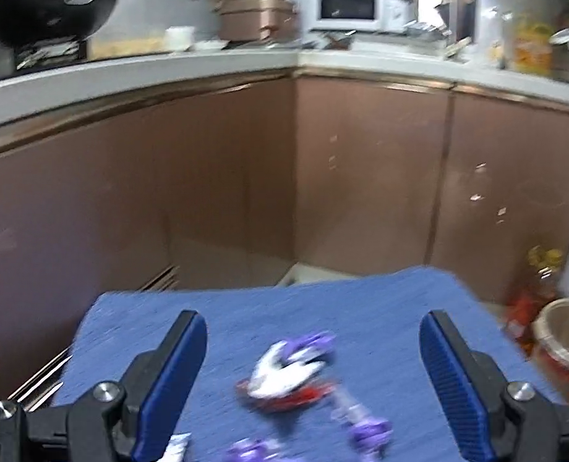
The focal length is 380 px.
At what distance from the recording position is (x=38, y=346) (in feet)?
1.41

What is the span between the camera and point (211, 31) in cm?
145.9

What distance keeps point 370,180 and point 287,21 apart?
0.73 meters

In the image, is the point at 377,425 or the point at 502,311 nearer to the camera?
the point at 377,425

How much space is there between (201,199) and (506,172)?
0.80m

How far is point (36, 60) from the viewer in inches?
23.22

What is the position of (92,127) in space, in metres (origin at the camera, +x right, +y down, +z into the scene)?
(-0.268, -0.139, 0.464)

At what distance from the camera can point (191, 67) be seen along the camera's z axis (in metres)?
0.61

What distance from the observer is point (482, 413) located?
0.07 meters

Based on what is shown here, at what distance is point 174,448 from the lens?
292mm

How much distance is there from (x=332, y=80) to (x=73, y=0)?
729mm

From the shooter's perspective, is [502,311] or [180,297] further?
[502,311]

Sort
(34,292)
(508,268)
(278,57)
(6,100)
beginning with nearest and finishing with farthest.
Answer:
(6,100) < (34,292) < (278,57) < (508,268)

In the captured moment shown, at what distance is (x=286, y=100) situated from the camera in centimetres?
102.2

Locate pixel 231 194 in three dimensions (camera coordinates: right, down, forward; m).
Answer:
(-0.122, -0.083, 0.866)

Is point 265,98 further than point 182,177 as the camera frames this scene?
Yes

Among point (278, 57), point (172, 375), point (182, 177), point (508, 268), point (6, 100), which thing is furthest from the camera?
point (508, 268)

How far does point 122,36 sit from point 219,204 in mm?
740

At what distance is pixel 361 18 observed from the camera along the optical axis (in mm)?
1353

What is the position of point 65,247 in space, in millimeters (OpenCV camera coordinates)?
(-305, 26, 463)

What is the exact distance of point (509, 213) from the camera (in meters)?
0.95

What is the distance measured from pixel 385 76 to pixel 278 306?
0.73 m

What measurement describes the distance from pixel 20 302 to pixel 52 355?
102 mm
